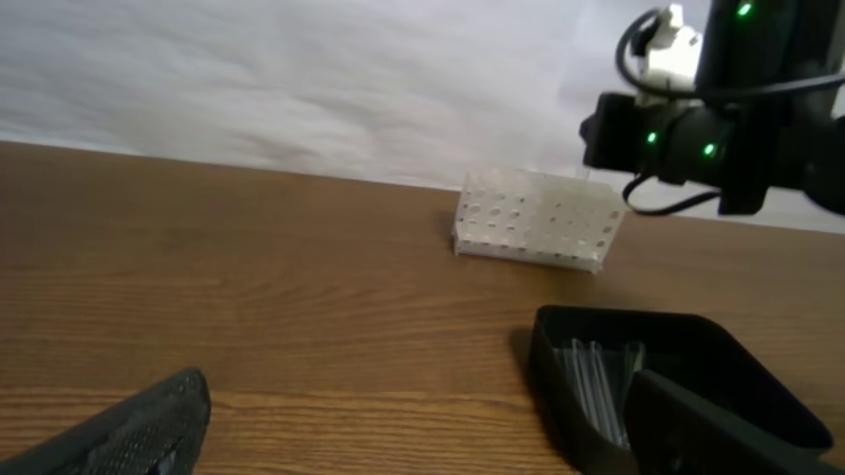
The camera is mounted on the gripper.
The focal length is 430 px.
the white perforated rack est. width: 10 centimetres
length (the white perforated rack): 19 centimetres
